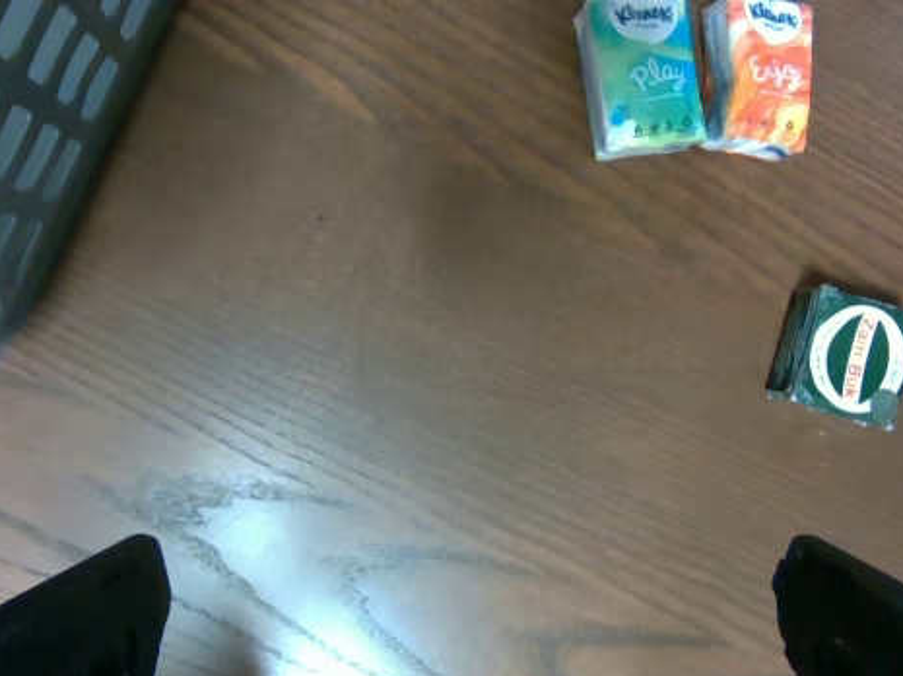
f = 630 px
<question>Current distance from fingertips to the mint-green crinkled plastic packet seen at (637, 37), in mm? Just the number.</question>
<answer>286</answer>
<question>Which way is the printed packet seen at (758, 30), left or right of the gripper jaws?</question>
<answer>right</answer>
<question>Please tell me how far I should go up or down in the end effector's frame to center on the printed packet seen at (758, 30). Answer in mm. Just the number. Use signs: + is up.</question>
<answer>79</answer>
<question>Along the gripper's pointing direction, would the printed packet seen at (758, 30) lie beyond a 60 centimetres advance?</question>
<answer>No.</answer>
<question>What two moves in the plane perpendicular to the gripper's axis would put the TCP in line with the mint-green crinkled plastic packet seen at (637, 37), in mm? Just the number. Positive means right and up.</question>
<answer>[82, 75]</answer>
